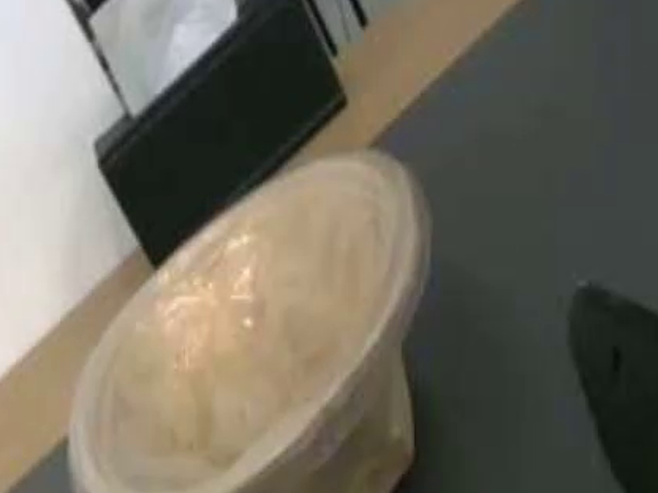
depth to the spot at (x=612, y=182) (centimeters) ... 35.2
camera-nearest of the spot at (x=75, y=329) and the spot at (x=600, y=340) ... spot at (x=600, y=340)
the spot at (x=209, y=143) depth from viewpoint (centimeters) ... 63.0
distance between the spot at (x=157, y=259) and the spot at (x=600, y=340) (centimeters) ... 53.8
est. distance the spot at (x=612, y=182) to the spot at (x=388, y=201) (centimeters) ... 11.6
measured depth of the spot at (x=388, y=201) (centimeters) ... 29.1
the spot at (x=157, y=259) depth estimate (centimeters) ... 62.8
